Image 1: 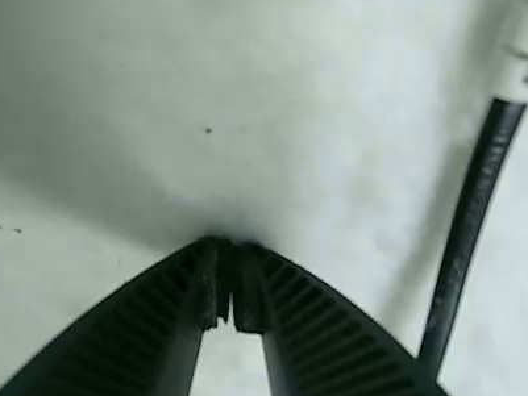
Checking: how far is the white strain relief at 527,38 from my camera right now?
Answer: Approximately 12.4 centimeters.
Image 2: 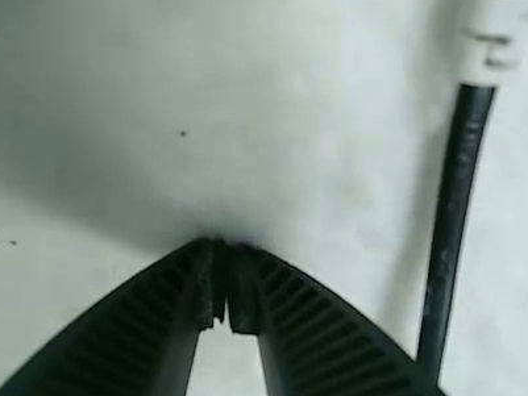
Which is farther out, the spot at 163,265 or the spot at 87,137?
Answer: The spot at 87,137.
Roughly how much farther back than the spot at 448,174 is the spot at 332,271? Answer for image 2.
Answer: Approximately 2.9 centimeters.
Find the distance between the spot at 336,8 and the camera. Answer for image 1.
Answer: Approximately 12.7 centimeters.
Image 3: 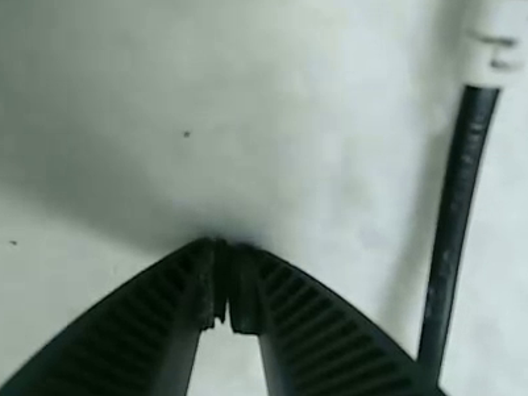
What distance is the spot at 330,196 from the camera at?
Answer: Approximately 15.8 centimeters.
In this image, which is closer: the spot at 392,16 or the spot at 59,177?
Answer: The spot at 392,16.
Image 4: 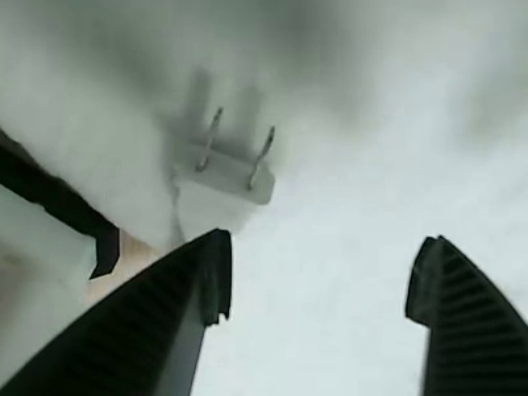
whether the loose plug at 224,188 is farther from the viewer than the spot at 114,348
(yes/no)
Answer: Yes.
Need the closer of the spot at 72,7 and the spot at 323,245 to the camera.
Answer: The spot at 72,7.
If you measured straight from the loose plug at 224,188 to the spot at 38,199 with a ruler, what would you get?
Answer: Approximately 4.9 centimeters.
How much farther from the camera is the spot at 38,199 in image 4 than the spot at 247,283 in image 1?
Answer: 2.8 centimeters.
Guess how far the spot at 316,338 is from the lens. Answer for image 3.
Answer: Approximately 10.4 centimeters.
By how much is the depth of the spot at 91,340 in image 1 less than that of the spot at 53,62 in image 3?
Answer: 3.6 centimeters.
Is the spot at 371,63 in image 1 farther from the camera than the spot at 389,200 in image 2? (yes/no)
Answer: No.
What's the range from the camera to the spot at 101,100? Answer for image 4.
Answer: Approximately 14.0 centimeters.
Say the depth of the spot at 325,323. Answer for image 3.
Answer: Approximately 10.7 centimeters.
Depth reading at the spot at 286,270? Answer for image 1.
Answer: Approximately 12.6 centimeters.
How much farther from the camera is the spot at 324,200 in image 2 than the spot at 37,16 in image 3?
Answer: 2.9 centimeters.
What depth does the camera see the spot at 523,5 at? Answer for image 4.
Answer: Approximately 13.2 centimeters.
